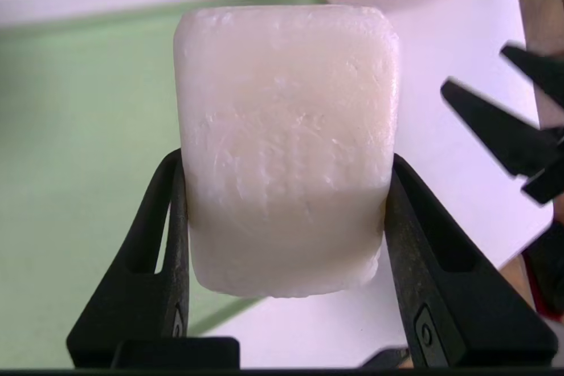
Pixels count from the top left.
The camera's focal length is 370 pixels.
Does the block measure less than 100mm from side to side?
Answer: Yes.
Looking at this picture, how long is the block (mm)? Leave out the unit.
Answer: 82
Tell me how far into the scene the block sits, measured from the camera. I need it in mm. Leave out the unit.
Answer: 96
